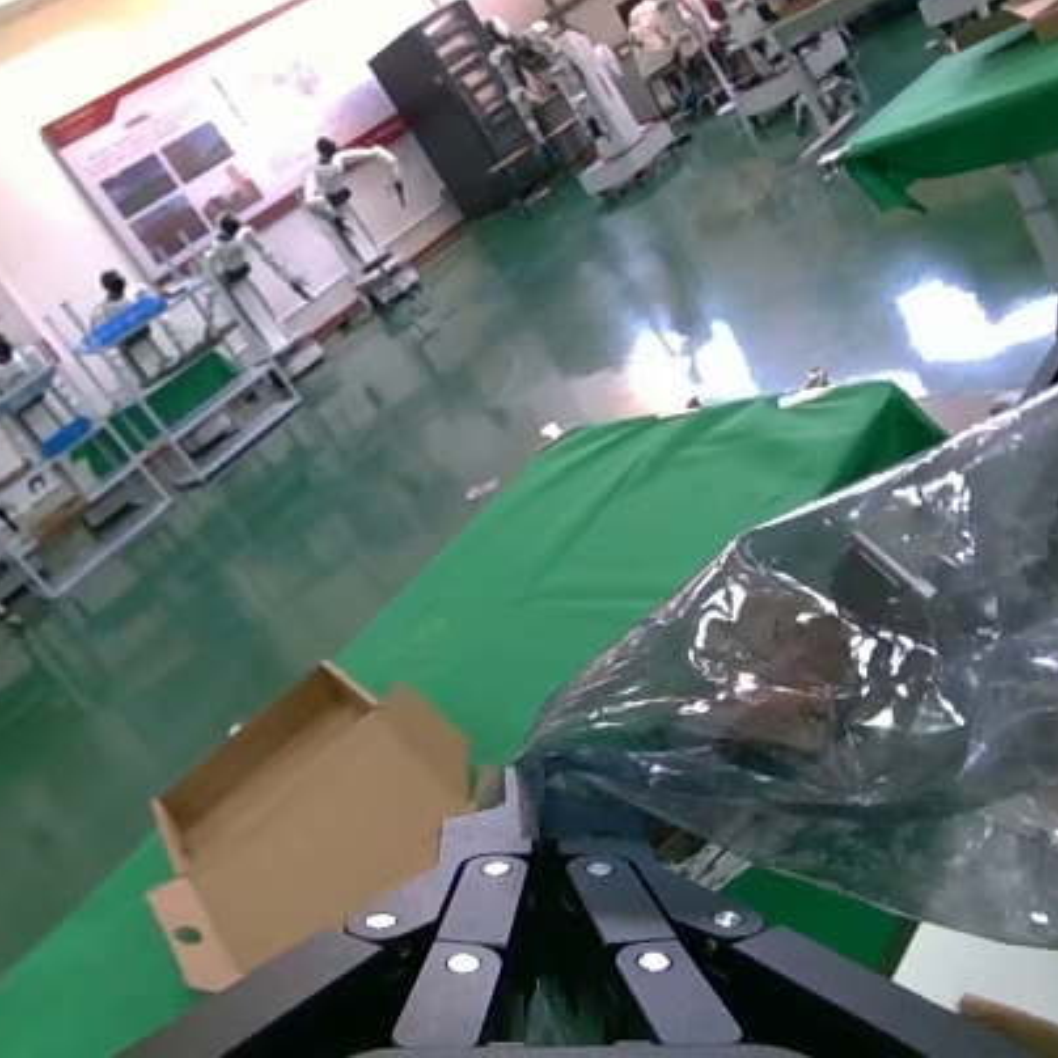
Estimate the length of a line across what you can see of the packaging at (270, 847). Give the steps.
Physical span ≈ 29.4 cm
Endpoints: (166, 929), (441, 715)
Span in the image = √((441 - 166)² + (929 - 715)²) = 348 px
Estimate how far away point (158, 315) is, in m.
6.960
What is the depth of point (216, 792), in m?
1.125
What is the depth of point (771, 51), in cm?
557.4
